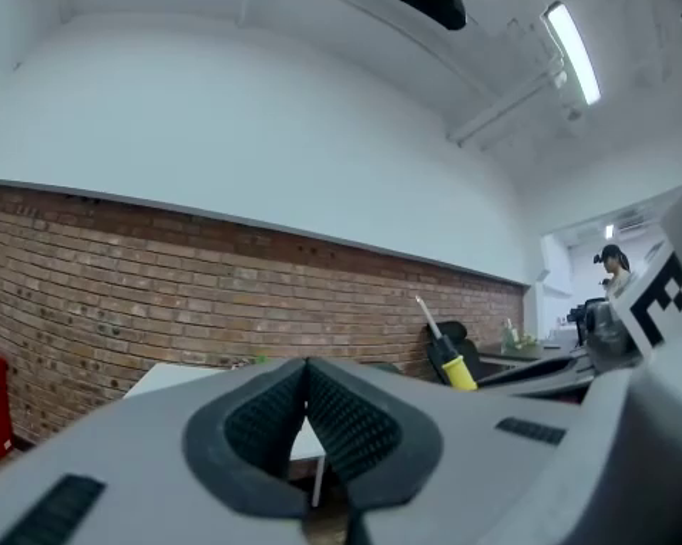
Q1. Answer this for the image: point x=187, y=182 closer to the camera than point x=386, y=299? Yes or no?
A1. Yes

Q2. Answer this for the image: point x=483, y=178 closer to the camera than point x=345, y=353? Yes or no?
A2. No

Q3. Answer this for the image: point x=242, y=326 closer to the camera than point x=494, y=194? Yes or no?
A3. Yes

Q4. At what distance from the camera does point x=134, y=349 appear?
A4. Approx. 63cm

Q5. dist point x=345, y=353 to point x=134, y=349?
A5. Approx. 101cm

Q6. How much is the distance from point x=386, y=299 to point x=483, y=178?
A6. Approx. 204cm

